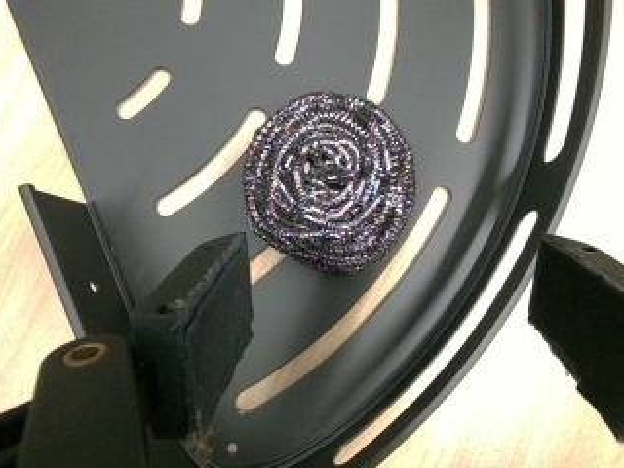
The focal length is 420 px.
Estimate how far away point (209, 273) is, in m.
0.080
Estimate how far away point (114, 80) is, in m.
0.166
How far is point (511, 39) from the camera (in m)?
0.181
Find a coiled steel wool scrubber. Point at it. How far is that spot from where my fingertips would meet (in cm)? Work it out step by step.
Where the fingertips would meet: pixel (391, 262), depth ≈ 11.4 cm
Coiled steel wool scrubber: pixel (330, 180), depth ≈ 12.9 cm
Ahead = object depth − fingertip depth = 12.9 − 11.4 = 1.5 cm
Right of the fingertips ≈ -1.7 cm
Down from the fingertips ≈ -2.4 cm
Distance = √(ahead² + right² + down²) = √(1.5² + (-1.7)² + (-2.4)²) = 3.3 cm
